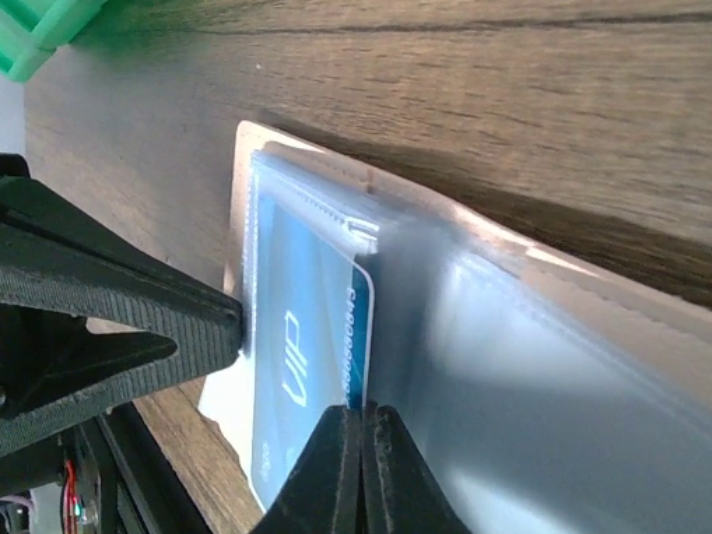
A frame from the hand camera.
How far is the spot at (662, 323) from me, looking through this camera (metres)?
Roughly 0.070 m
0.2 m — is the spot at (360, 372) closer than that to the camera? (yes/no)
Yes
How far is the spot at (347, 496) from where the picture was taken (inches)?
Roughly 2.6 in
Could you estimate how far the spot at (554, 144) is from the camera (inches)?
Roughly 3.2 in
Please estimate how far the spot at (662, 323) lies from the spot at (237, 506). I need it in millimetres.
Roughly 162 mm
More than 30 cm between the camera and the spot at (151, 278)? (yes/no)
No
